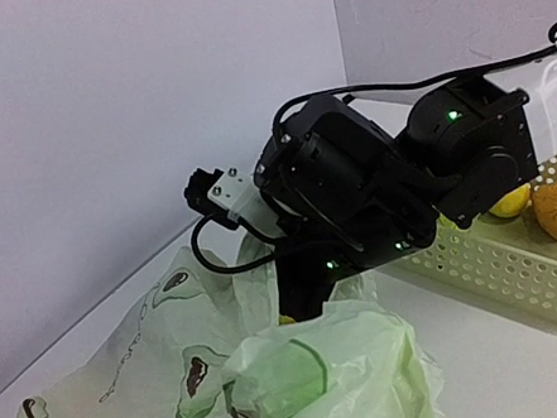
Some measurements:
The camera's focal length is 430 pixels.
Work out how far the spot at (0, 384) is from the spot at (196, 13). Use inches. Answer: Approximately 22.9 inches
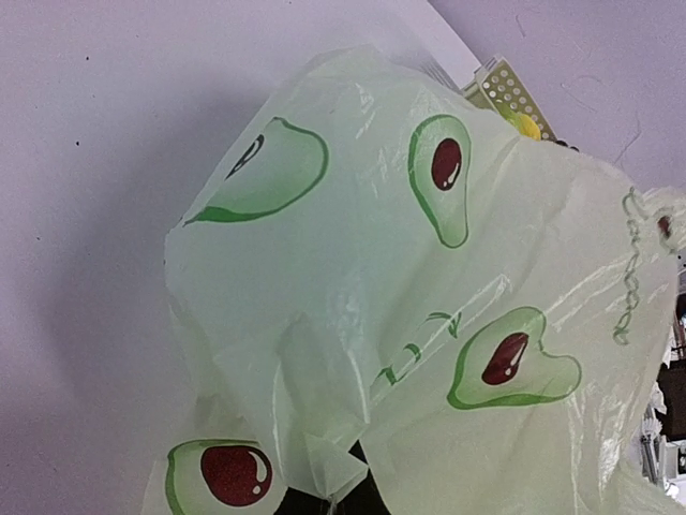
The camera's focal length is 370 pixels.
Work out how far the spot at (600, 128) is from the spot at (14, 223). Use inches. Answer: Approximately 34.2 inches
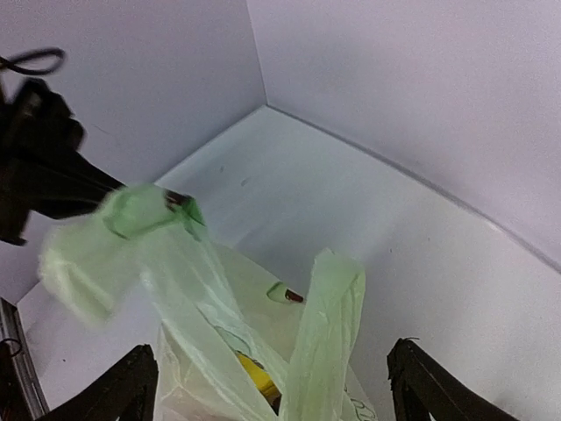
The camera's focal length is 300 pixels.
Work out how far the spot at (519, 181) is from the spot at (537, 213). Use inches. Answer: Approximately 2.5 inches
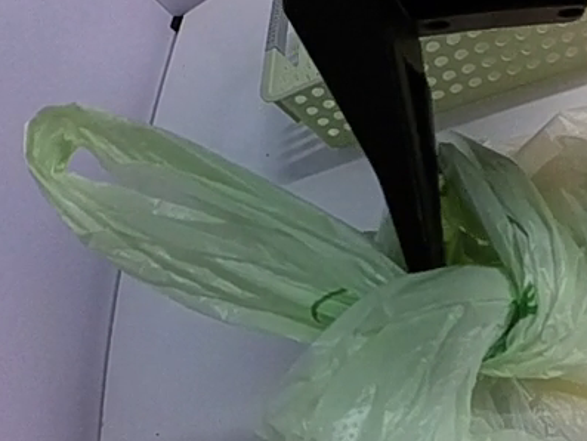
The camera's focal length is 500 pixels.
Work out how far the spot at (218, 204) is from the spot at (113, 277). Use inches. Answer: Approximately 19.1 inches
